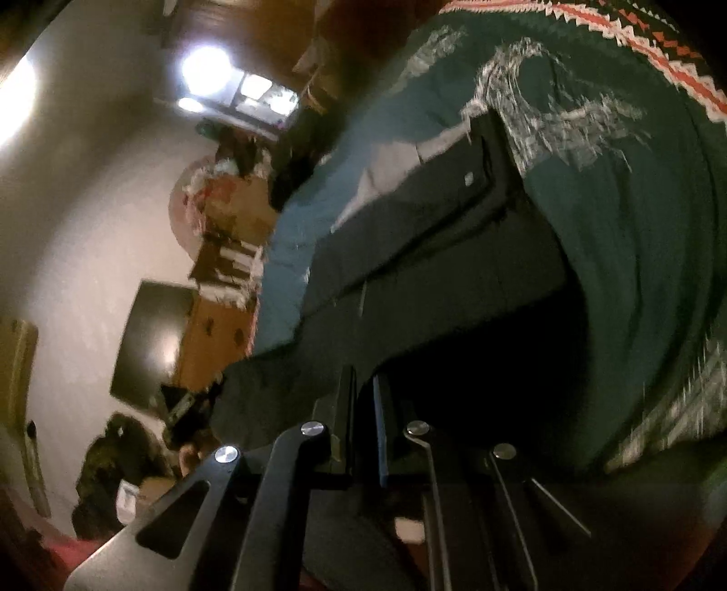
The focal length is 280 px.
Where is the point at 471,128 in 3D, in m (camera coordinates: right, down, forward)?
(0.154, -0.246, 0.314)

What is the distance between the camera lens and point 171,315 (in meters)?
1.529

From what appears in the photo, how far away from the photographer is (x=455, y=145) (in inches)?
12.98

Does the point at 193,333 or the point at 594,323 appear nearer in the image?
the point at 594,323

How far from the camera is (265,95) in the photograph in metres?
2.082

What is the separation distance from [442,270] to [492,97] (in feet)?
1.001

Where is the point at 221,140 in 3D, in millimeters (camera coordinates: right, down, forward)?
(-1392, -1619, 2162)

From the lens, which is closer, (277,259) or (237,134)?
(277,259)

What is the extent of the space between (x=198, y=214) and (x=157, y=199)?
20.66 inches

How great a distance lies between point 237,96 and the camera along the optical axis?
210.0 cm

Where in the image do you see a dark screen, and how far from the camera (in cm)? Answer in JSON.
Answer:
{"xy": [150, 346], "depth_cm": 142.4}

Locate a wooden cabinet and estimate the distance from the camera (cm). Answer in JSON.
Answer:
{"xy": [218, 318], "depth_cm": 153.0}

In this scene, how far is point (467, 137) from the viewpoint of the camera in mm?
313

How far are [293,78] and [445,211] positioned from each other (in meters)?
2.165

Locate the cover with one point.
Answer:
(636, 227)

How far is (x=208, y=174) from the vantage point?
1755 millimetres

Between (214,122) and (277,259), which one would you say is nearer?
(277,259)

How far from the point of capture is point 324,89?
3.040 ft

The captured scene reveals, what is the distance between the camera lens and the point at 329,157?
0.950 meters

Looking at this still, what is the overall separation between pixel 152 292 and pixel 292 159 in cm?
135.5
